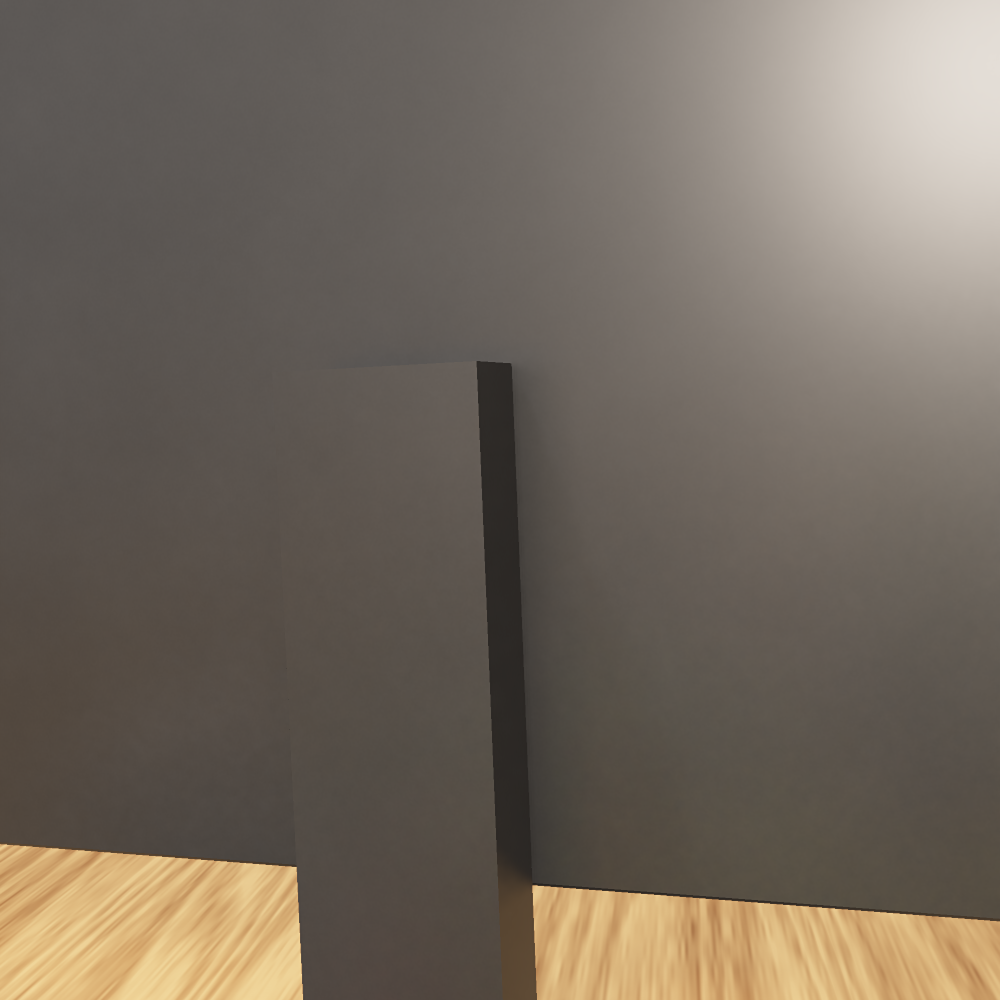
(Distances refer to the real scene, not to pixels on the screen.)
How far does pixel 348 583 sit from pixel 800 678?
0.11 meters

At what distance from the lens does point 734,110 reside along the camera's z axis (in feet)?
1.13

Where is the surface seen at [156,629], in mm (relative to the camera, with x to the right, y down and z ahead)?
(-98, 37, 411)

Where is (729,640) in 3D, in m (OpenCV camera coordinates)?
(0.056, 0.034, 0.354)

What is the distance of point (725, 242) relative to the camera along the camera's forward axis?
1.142ft

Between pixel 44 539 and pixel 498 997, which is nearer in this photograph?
pixel 498 997

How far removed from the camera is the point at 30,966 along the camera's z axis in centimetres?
72.8

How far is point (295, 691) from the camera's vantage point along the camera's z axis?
36.6cm

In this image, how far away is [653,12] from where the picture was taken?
350 millimetres

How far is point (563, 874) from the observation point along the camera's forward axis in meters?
0.37

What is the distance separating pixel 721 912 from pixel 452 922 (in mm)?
445

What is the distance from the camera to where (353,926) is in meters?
0.36

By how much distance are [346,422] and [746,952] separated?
0.46 m

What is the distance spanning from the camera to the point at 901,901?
344 mm

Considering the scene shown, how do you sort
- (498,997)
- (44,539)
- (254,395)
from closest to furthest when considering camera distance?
(498,997)
(254,395)
(44,539)

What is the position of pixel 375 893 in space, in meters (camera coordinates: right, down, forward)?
(-0.031, 0.099, 0.362)

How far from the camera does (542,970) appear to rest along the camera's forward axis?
0.70 meters

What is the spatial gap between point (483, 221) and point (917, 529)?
132 mm

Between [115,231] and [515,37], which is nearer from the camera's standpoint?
[515,37]

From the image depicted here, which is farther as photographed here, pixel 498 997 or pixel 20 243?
pixel 20 243

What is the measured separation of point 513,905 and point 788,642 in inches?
3.74

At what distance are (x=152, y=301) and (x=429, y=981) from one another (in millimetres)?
198

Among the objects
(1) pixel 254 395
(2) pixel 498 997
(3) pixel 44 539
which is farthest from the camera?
(3) pixel 44 539
